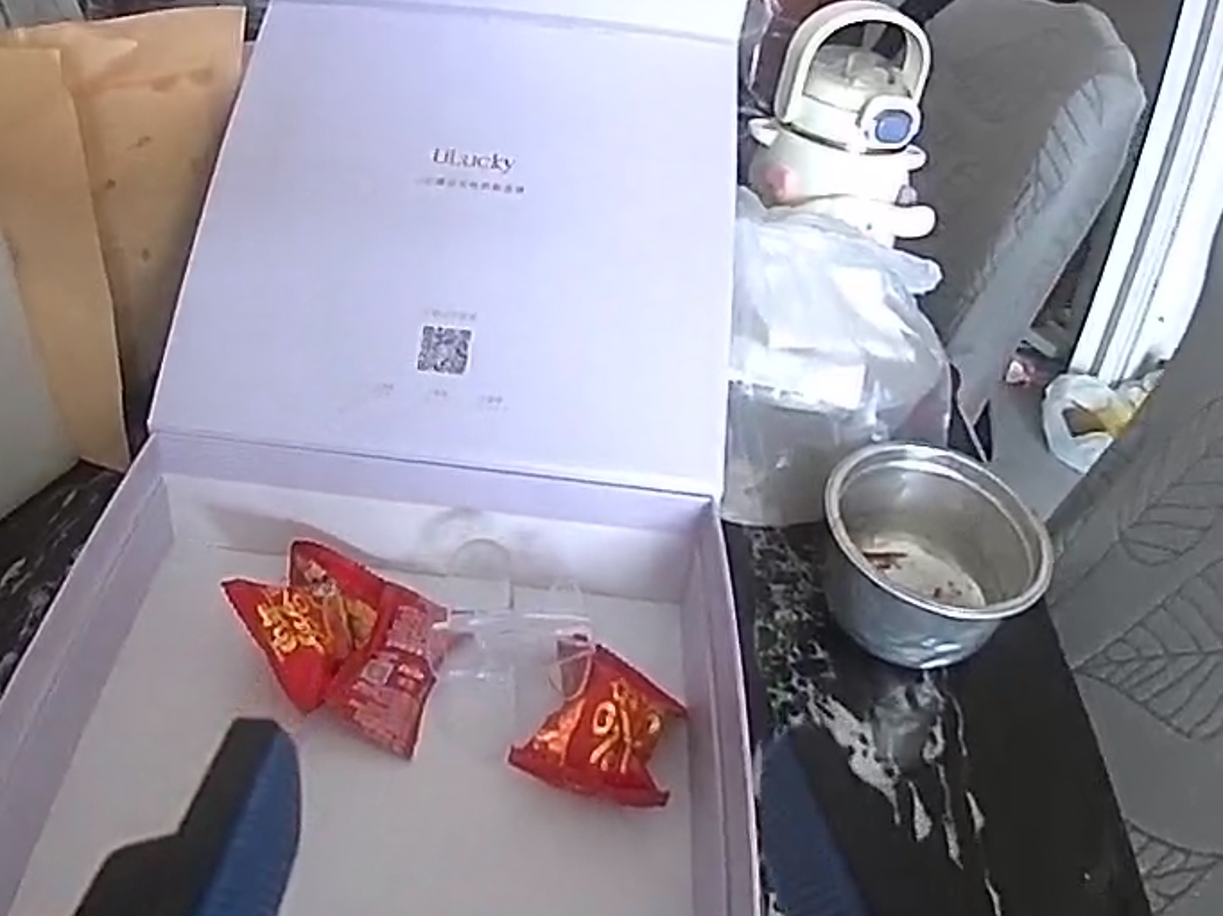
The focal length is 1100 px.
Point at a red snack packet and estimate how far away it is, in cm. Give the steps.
Position in the image: (598, 748)
Edges: (576, 793), (656, 686)
Span in the image = sqrt((656 - 576)^2 + (793 - 686)^2) = 134 px
Real span: about 4.4 cm
Distance = focal length * real span / span in the image = 1100 * 4.4 / 134 = 36.1 cm
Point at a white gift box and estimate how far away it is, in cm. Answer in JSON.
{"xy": [458, 287], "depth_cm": 43.2}
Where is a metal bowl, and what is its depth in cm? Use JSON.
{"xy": [936, 554], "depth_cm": 46.5}
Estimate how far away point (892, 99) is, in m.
0.571
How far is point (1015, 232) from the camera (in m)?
0.629
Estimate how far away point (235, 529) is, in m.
0.434
